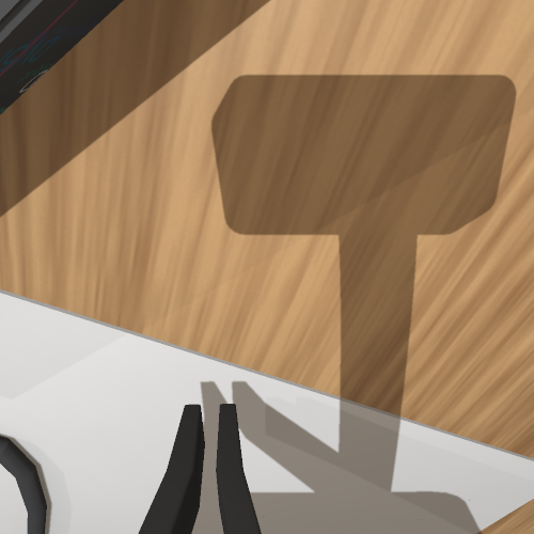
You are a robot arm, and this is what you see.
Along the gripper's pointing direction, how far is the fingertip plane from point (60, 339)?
about 1.4 cm
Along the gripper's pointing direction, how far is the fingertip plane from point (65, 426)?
about 1.4 cm
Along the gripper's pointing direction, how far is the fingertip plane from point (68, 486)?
about 1.5 cm
